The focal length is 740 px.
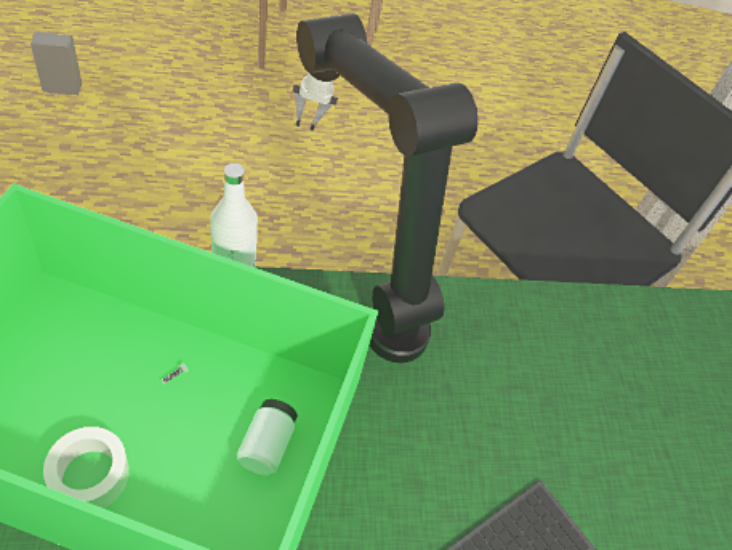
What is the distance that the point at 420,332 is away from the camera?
131.2cm

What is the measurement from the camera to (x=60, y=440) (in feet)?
3.61

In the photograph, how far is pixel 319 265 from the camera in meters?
2.23

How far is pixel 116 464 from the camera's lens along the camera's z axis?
1091 millimetres

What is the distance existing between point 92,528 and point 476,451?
600mm

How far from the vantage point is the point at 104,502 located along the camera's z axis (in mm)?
1087

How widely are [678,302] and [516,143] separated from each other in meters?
1.31

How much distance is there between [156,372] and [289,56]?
6.048 ft

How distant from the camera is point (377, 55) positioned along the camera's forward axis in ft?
3.61

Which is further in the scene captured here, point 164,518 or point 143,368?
point 143,368

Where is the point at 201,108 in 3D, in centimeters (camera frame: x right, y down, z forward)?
(-57.6, -58.2, 255.5)

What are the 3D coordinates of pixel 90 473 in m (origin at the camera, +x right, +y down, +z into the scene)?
(-0.410, 0.295, 1.126)

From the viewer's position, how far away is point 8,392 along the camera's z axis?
1.18 meters

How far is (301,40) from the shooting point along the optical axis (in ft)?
4.00

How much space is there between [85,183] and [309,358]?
136.2 centimetres
